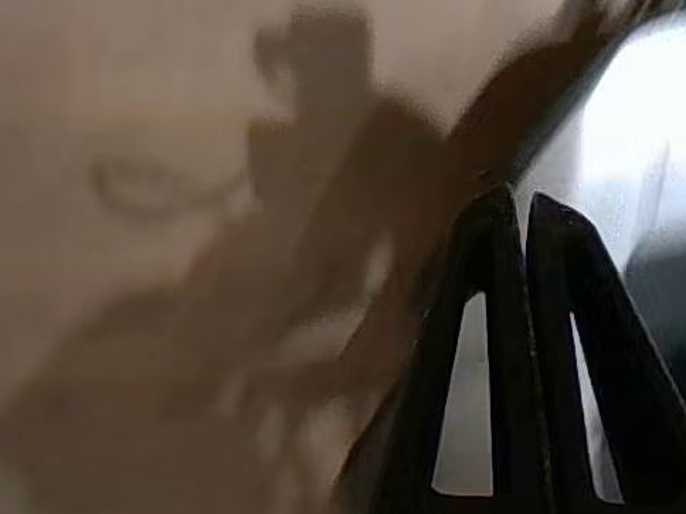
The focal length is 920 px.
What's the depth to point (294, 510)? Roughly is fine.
About 848 millimetres.
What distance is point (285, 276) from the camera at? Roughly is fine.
I'd estimate 767 millimetres.
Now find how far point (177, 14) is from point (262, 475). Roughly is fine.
My estimate is 401 millimetres.
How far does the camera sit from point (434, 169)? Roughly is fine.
It's 714 millimetres away.
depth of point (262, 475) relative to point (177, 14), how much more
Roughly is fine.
Looks like 130 millimetres.
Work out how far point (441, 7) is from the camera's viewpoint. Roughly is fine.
Maybe 671 millimetres.
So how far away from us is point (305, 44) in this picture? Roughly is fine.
699 millimetres.
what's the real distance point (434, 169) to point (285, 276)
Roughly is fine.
Close to 153 millimetres.
